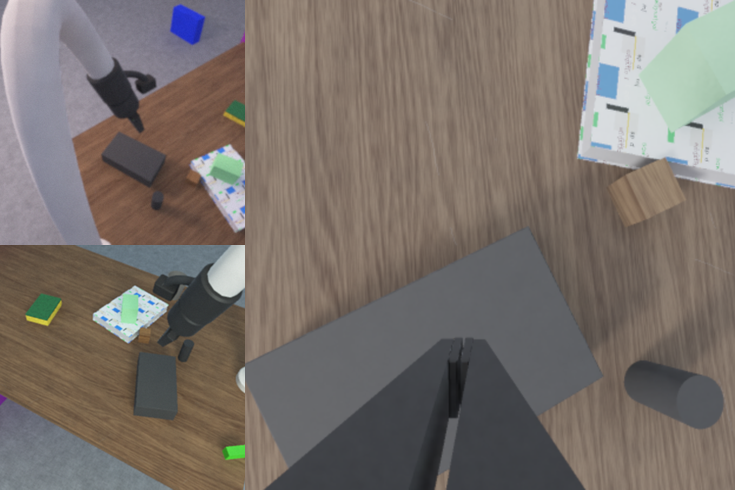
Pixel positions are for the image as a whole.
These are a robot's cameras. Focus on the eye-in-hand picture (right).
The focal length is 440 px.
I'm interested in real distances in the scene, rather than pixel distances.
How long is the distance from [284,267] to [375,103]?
0.118 m

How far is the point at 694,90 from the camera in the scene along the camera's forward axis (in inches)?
9.97

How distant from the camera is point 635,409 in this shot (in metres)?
0.285

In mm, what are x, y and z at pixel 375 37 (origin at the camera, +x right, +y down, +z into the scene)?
(-75, -135, 293)

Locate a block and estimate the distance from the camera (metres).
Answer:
[646, 192], 0.273 metres

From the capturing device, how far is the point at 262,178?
10.67 inches

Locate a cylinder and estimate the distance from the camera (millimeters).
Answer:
(675,392), 228 millimeters

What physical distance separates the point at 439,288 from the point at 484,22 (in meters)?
0.192

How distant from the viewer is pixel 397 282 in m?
0.274

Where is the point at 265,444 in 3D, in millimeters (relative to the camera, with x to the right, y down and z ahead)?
(-128, 114, 252)

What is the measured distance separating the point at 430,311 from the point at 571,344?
80 mm

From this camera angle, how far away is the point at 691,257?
306 millimetres

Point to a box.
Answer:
(408,324)

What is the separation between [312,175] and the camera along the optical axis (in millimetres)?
276

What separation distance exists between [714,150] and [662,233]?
0.065 metres

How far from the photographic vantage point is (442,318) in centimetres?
23.1

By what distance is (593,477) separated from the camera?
0.903 ft
